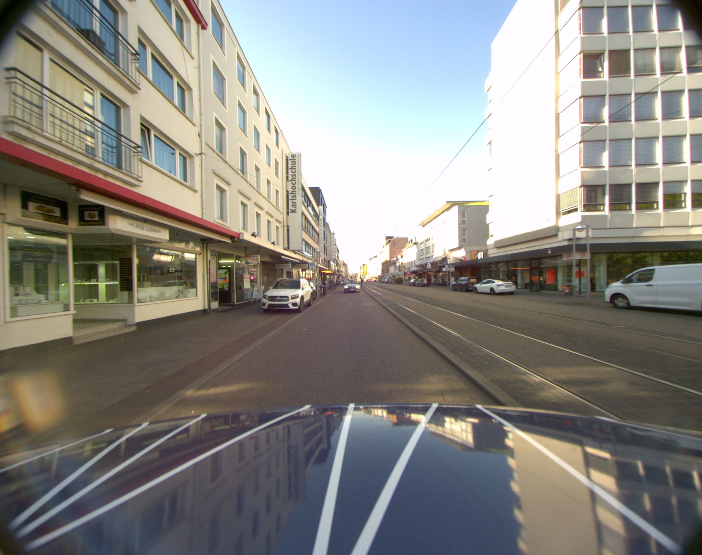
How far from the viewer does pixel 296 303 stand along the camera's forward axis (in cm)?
1131

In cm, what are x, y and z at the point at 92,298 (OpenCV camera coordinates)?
(-994, 69, 943)

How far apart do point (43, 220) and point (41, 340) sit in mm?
2525

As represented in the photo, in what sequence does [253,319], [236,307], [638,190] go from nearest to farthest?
[253,319] < [236,307] < [638,190]

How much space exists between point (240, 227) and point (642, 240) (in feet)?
91.2

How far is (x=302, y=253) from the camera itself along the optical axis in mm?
31176

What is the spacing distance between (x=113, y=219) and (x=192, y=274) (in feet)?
16.1

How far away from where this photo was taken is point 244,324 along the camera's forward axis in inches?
366

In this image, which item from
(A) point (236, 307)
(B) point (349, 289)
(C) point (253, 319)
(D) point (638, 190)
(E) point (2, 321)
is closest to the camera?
(E) point (2, 321)

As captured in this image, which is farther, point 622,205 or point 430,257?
point 430,257

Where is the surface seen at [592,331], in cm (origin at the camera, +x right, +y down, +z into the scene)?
(674, 143, 692)

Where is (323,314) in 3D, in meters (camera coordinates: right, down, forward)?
(-1.41, 1.66, 11.93)

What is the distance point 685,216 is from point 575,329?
67.7 feet

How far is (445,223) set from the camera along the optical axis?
44653 millimetres

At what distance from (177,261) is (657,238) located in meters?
30.4

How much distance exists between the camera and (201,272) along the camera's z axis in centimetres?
1084

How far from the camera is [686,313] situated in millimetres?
9194

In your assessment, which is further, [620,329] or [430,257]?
[430,257]

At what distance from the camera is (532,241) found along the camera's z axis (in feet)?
75.3

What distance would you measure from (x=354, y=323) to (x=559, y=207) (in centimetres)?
2091

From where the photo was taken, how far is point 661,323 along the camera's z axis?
8.55m

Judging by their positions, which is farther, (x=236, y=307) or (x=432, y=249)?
(x=432, y=249)

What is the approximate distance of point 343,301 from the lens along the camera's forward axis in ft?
60.0
